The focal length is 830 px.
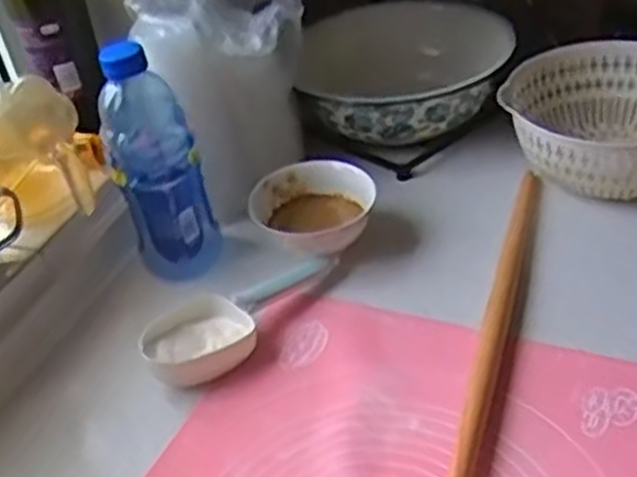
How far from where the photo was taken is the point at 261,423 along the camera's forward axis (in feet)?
2.279

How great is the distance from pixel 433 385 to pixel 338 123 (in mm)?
380

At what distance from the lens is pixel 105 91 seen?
76.3cm

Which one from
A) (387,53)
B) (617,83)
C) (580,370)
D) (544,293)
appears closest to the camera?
(580,370)

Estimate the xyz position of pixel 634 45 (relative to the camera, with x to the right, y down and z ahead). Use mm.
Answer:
(362, -222, 933)

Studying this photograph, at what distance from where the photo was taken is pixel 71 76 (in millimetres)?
875

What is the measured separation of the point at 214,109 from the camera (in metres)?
0.899

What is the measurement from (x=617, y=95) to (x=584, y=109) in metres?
0.051

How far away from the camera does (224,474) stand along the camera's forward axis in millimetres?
660

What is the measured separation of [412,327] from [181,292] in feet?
0.831

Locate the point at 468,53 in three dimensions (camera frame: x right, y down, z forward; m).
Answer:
(0.194, -0.240, 1.061)

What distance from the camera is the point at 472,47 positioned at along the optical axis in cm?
105.0

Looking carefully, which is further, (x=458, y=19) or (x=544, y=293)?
(x=458, y=19)

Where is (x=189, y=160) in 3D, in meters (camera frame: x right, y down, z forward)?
(-0.123, -0.075, 0.797)

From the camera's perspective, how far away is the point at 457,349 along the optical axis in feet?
2.408

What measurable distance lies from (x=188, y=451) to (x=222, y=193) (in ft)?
1.185

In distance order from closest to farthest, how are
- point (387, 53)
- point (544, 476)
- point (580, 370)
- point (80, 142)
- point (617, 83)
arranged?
point (544, 476), point (580, 370), point (80, 142), point (617, 83), point (387, 53)

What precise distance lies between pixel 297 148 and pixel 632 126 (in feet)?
1.302

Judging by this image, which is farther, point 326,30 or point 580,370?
point 326,30

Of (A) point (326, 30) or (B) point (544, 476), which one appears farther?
(A) point (326, 30)

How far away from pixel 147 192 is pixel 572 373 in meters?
0.424

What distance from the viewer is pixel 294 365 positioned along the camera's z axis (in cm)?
74.8

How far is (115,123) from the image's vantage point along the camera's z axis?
2.537ft
